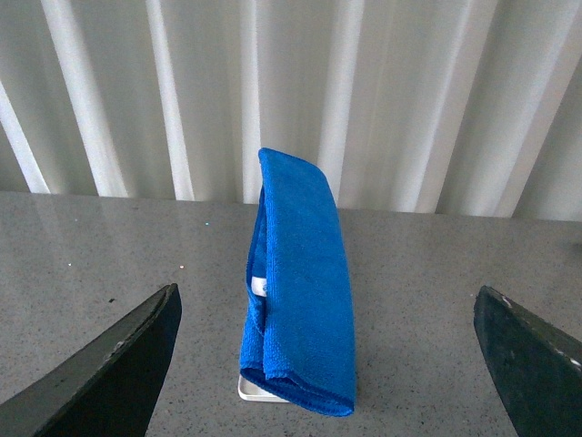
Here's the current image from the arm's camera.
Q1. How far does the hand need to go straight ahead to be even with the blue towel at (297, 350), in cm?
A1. 11.0 centimetres

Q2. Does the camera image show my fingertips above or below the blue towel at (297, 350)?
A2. above

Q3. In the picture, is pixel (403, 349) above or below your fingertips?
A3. below

